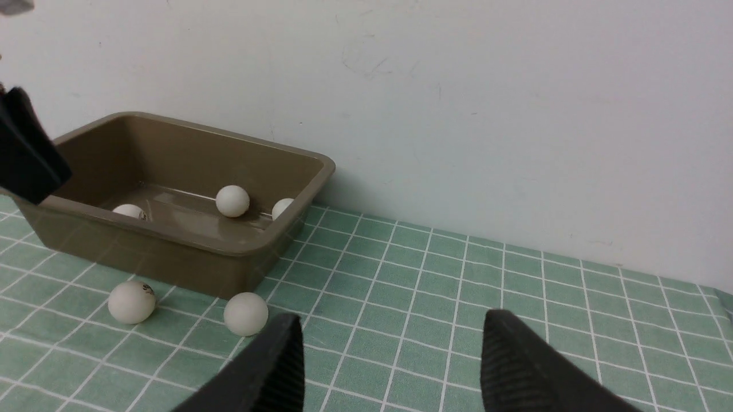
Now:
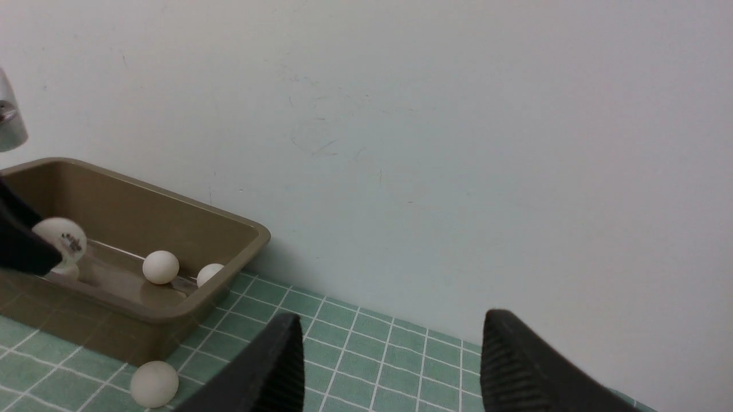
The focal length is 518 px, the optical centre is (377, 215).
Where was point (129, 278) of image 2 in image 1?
[207, 219]
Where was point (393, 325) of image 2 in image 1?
[468, 243]
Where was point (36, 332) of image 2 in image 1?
[133, 276]
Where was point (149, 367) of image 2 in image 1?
[239, 299]
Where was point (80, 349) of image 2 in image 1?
[174, 288]
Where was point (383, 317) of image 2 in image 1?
[457, 236]
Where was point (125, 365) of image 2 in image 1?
[216, 299]
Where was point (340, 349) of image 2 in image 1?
[417, 269]
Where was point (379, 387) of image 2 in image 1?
[460, 302]
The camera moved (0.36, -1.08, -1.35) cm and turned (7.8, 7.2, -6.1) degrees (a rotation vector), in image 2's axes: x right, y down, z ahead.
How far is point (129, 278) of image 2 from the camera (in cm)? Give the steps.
In image 1: (207, 219)
Lens distortion: small
Corrected for the turn = (207, 219) rotated by (-7.8, -7.2, 6.1) degrees = (126, 269)
Parallax in y = 269 - 278 = -9 px, too small to triangulate
Depth ≈ 62.7 cm
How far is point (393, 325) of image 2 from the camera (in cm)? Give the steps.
In image 1: (468, 243)
Lens distortion: small
Corrected for the turn = (468, 243) rotated by (-7.8, -7.2, 6.1) degrees = (396, 320)
Parallax in y = 320 - 325 = -5 px, too small to triangulate
Depth ≈ 68.5 cm
